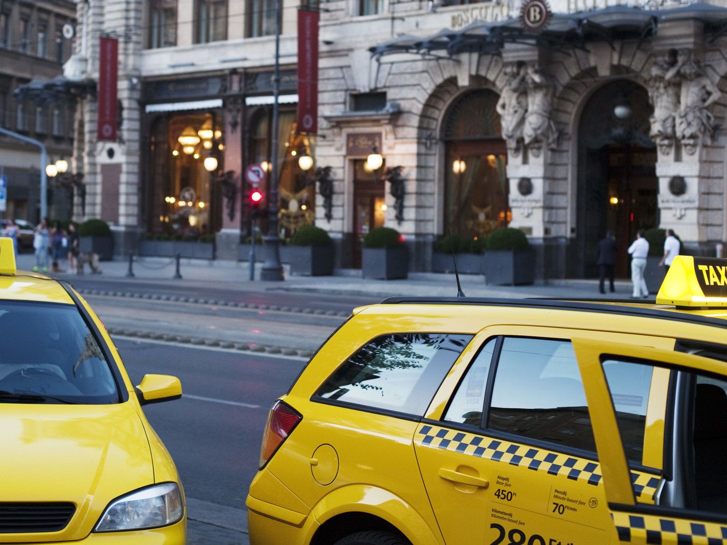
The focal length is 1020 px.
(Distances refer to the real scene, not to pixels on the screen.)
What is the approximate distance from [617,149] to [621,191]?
121cm

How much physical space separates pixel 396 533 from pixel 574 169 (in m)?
26.3

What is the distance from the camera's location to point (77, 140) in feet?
148

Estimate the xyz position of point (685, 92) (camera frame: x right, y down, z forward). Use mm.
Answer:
(8149, -4551, 26108)

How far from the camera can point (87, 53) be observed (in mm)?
41550

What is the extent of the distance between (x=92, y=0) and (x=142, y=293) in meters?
20.1

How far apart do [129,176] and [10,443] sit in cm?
3626

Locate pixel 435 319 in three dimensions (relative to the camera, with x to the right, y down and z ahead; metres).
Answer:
(0.30, 0.19, 4.25)

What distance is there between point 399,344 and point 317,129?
1166 inches

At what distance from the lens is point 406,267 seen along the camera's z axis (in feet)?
103

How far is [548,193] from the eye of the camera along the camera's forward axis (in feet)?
95.1

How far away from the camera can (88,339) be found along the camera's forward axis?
5411 mm

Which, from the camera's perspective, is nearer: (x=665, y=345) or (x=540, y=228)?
(x=665, y=345)

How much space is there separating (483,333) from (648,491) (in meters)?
0.94

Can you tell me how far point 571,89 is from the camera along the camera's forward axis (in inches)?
1144

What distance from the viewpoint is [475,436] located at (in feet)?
12.6

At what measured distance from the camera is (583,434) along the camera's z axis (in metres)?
3.56

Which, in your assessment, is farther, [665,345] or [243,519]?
[243,519]

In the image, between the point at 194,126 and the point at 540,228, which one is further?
the point at 194,126

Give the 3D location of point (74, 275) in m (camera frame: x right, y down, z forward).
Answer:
(-9.38, 0.09, 32.85)

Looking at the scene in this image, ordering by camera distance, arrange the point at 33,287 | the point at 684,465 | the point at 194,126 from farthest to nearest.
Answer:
the point at 194,126, the point at 33,287, the point at 684,465

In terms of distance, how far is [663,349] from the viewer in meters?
3.35

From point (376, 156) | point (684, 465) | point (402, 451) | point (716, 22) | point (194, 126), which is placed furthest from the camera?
point (194, 126)
